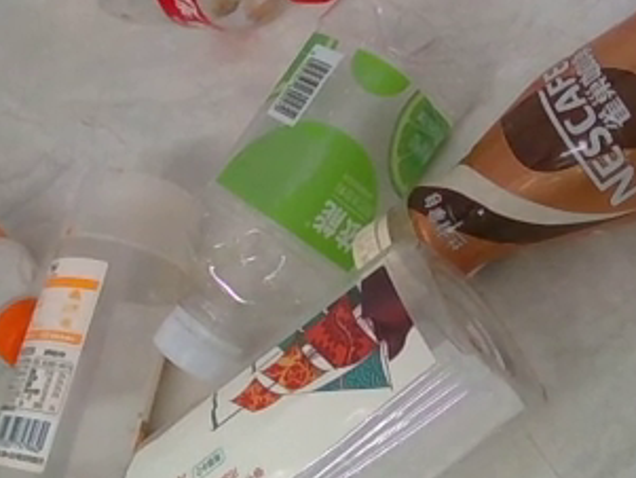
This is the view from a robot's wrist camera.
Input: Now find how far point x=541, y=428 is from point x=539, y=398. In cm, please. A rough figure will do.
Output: 1 cm
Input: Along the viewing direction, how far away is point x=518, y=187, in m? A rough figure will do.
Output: 0.26 m
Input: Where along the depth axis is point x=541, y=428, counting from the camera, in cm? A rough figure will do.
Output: 27 cm
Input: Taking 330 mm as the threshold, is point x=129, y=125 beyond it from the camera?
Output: yes
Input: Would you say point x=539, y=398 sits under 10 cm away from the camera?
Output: no
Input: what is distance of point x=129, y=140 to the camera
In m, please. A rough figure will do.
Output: 0.46 m
